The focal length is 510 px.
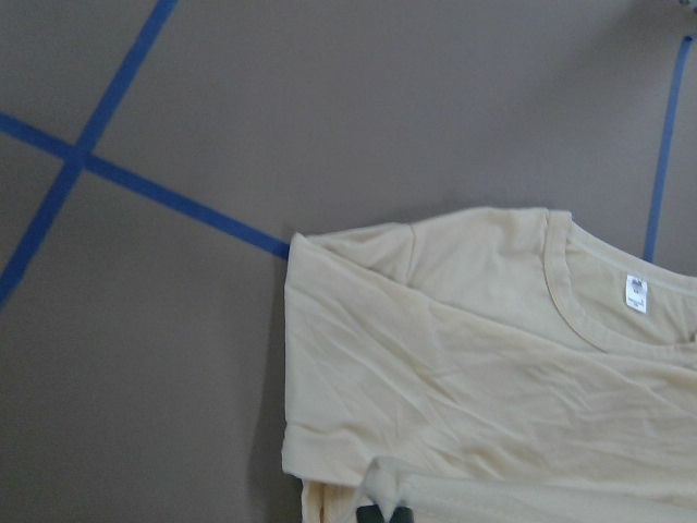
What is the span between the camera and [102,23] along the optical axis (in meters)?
0.311

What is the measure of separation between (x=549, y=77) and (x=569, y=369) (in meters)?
0.233

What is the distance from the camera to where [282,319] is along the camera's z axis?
308 millimetres

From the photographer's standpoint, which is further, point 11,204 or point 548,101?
point 548,101

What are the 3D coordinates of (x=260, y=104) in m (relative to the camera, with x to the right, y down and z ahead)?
(-0.058, -0.105, 0.332)

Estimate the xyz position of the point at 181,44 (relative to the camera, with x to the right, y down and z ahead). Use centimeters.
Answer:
(-10.7, -14.1, 32.4)

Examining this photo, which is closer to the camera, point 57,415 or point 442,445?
point 57,415

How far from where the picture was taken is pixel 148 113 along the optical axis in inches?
12.16

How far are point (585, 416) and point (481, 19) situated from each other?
0.310 m

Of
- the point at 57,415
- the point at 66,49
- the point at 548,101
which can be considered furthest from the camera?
the point at 548,101

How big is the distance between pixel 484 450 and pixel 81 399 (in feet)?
0.798

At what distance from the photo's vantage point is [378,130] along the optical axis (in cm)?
35.4

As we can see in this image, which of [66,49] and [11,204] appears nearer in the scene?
[11,204]

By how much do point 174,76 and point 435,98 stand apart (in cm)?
18.2

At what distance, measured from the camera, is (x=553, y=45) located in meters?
0.420

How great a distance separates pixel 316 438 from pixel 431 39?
0.297 metres

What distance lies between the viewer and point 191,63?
323 mm

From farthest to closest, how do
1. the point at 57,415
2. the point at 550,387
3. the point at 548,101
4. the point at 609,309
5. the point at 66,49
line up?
the point at 548,101 → the point at 609,309 → the point at 550,387 → the point at 66,49 → the point at 57,415

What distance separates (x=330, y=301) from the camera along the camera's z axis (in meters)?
0.310

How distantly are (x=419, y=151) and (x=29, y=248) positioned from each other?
0.821 feet

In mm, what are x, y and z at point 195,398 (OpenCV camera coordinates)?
(-86, 75, 285)

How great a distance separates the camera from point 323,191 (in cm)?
33.3

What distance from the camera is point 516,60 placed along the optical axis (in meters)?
0.405
